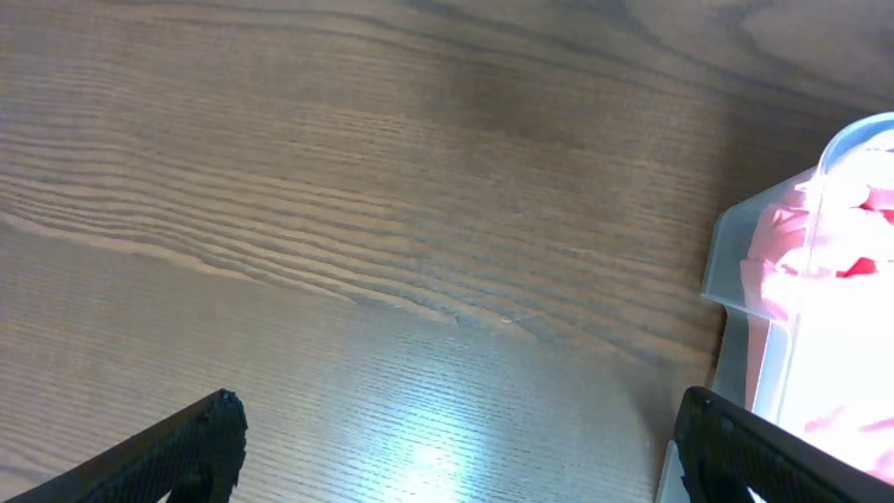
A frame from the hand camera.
Q: Still short of the pink cloth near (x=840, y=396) after the jaws advance 250 millimetres straight ahead? Yes or no?
A: no
Q: how far left-right is the pink cloth relative to the hand
Tell me briefly.
A: Around 197 millimetres right.
